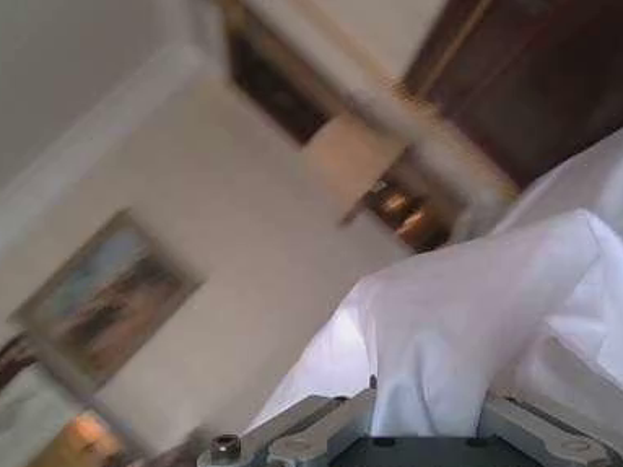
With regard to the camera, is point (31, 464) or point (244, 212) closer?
point (31, 464)

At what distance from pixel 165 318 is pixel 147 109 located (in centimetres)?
134.8

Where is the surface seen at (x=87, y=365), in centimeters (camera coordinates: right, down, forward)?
(-126.0, 74.7, 376.4)

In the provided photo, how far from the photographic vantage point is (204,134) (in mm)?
4264

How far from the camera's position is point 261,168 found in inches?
167.91

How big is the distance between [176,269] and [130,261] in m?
0.271

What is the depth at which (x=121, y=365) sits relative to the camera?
377.1 centimetres

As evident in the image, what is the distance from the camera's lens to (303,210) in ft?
13.832

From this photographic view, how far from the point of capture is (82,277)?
12.828 feet

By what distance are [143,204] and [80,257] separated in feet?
1.614

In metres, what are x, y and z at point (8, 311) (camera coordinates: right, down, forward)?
(-1.722, 0.448, 3.857)

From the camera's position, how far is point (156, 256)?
3.987 m

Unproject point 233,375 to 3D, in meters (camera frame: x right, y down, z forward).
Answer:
(-0.457, 0.843, 3.873)

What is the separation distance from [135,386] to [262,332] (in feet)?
2.534

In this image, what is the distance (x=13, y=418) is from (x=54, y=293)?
710mm

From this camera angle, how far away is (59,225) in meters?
3.999

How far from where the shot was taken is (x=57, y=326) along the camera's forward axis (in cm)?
383.2

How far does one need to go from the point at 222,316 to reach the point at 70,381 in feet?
2.933

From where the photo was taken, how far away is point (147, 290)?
154.39 inches
